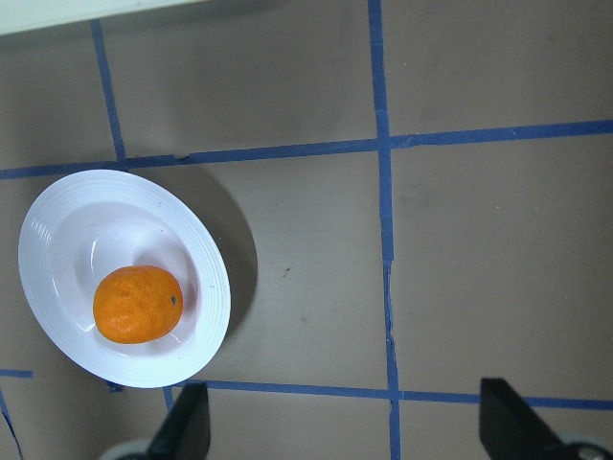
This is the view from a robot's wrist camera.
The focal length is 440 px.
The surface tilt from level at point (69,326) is 23 degrees.
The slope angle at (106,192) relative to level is 11 degrees.
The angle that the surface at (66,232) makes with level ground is 31 degrees.
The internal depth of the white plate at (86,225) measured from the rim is 2.9 cm.
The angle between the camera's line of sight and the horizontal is 69 degrees.
